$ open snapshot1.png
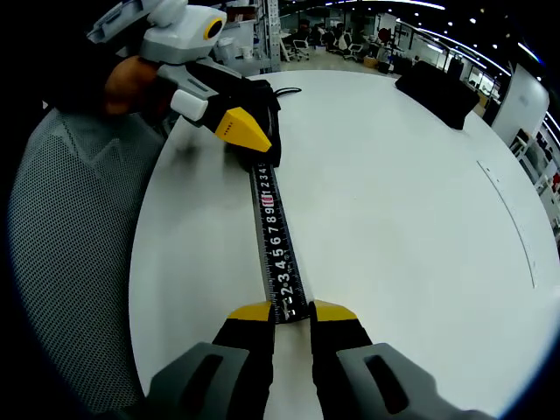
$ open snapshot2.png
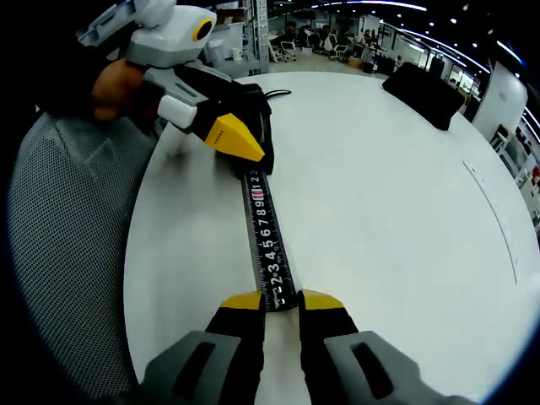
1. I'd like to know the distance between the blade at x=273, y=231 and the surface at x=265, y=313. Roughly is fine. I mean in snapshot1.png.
The distance separating the blade at x=273, y=231 and the surface at x=265, y=313 is roughly 7 cm.
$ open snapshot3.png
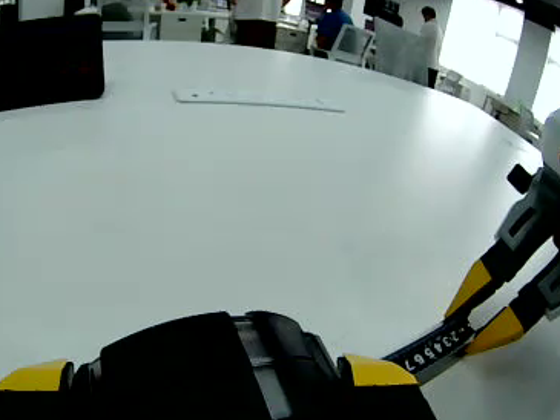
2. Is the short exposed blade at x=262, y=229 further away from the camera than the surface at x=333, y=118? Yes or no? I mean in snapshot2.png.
no
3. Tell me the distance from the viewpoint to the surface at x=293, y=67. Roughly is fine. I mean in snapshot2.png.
Seen from the camera, the surface at x=293, y=67 lies at a depth of 263 cm.
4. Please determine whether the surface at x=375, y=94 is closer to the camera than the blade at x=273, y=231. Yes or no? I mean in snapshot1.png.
no
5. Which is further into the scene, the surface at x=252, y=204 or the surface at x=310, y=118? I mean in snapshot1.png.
Of the surface at x=252, y=204 and the surface at x=310, y=118, the one sitting further away is the surface at x=310, y=118.
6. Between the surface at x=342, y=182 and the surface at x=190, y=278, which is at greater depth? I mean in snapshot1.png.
As for the surface at x=342, y=182 and the surface at x=190, y=278, the farther away is the surface at x=342, y=182.
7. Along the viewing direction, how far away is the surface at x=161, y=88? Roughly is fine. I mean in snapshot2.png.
The distance from the camera to the surface at x=161, y=88 comes out to 10 cm.
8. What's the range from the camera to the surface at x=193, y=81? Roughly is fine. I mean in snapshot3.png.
The surface at x=193, y=81 sits 50 cm from the camera.
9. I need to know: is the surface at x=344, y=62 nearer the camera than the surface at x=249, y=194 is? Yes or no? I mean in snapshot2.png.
no
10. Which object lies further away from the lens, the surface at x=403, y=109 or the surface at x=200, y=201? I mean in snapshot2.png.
Between the surface at x=200, y=201 and the surface at x=403, y=109, the one that lies farther from the camera is the surface at x=403, y=109.
